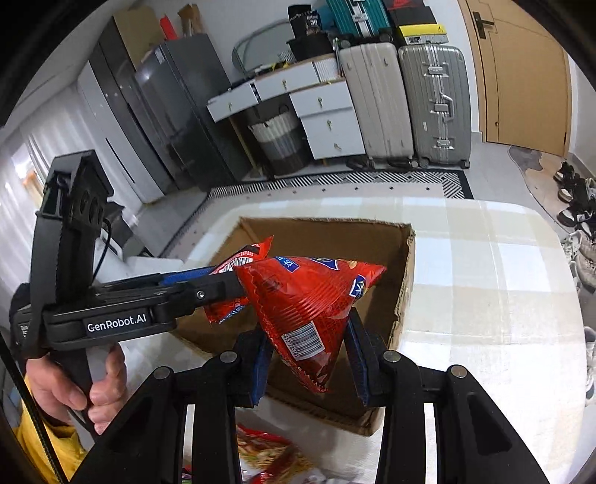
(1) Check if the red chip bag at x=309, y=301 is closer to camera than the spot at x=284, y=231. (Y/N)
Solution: Y
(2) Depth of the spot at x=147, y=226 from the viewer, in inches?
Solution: Approx. 97.3 inches
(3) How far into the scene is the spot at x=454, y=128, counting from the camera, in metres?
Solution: Approx. 1.039 metres
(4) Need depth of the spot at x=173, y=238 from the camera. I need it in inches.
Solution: Approx. 74.9 inches
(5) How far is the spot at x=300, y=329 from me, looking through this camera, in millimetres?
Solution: Approx. 82 millimetres
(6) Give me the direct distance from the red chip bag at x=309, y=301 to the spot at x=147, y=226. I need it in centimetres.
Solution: Approx. 322.9 centimetres
